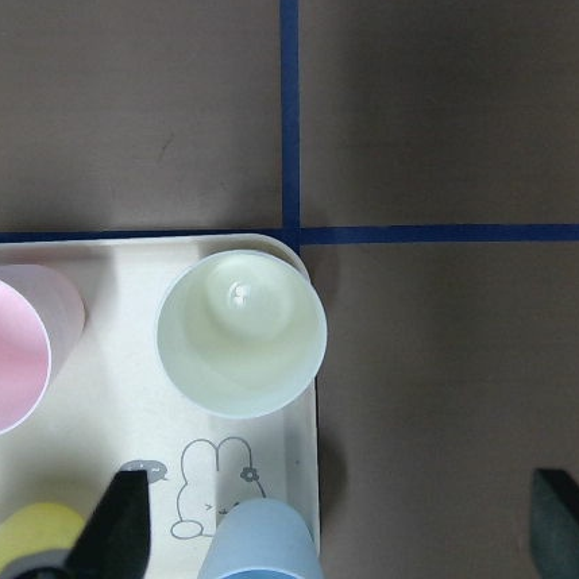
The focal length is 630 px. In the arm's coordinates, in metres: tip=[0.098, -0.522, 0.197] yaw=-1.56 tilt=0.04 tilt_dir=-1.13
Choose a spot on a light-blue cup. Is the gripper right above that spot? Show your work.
Light-blue cup: at (262, 541)
Spot straight below the gripper: (315, 353)
Error right in the image ≈ -0.028 m
Error up in the image ≈ -0.103 m
Image right, in the arm's axes = (cos(yaw), sin(yaw)) = (cos(-1.56), sin(-1.56)) = (0.011, -1.000)
Image up, in the arm's axes = (-sin(yaw), cos(yaw)) = (1.000, 0.011)
Move = error right · image right + error up · image up = -0.028 · (0.011, -1.000) + (-0.103) · (1.000, 0.011) = (-0.103, 0.027) m
Goal = tip + move = (0.098, -0.522) + (-0.103, 0.027) = (-0.005, -0.495) m
Distance to move = √((-0.103)² + 0.027²) = 0.106 m
Lined up (within 0.02 m)? 0.106 ≥ 0.02, so no
